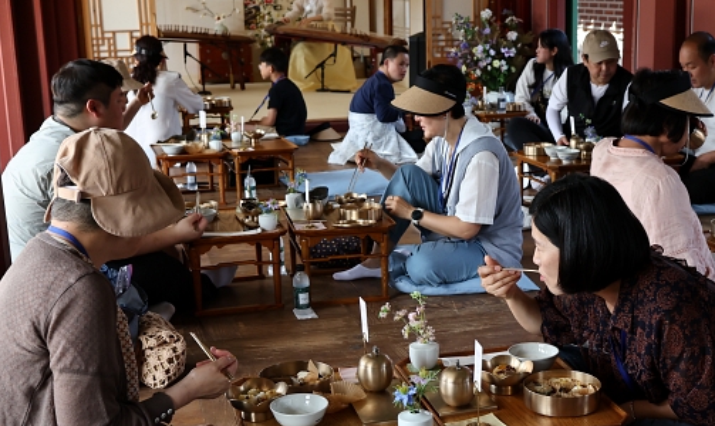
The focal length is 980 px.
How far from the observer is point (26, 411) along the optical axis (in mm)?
1956

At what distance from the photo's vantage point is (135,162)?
6.81 feet

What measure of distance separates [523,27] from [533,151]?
4117mm

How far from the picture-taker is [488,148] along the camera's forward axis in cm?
424

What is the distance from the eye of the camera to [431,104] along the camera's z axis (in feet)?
13.8

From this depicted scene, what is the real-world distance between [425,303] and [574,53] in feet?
18.2

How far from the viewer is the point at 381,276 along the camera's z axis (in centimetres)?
477

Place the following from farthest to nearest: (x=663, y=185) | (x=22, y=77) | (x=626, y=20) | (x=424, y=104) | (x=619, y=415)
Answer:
(x=626, y=20) > (x=22, y=77) > (x=424, y=104) > (x=663, y=185) > (x=619, y=415)

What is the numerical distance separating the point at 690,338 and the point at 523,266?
299 cm

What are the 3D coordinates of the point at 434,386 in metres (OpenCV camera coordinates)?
(0.20, 0.46, 2.57)

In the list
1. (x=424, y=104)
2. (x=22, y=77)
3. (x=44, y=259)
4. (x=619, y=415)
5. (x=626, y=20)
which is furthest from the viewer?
(x=626, y=20)

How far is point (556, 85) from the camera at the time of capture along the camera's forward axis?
7.25 metres

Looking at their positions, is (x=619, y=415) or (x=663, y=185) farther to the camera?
(x=663, y=185)

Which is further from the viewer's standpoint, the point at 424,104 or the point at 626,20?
the point at 626,20

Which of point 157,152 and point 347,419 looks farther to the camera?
point 157,152

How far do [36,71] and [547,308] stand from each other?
15.0ft

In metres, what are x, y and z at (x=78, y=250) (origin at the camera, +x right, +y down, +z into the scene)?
(-0.57, 0.08, 2.03)

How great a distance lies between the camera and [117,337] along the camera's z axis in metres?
2.02

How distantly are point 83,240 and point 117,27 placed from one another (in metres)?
8.24

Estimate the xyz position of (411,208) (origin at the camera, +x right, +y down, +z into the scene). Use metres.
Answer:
(0.25, -0.02, 4.51)

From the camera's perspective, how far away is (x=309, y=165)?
27.5ft

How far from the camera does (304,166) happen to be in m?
8.28

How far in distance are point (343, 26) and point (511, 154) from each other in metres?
6.82
